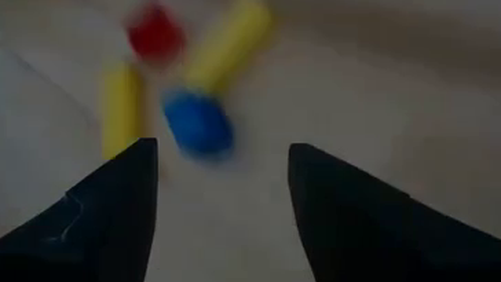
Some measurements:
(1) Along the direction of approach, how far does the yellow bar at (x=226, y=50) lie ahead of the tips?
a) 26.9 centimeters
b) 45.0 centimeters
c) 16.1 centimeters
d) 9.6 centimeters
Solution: c)
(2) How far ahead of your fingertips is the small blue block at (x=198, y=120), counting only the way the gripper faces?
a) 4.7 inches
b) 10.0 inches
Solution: a)
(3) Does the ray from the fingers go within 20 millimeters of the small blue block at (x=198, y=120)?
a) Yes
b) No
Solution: b)
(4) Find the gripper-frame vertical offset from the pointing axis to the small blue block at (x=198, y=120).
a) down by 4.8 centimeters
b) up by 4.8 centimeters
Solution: a)
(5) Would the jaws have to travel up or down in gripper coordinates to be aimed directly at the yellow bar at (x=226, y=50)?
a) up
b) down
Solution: b)
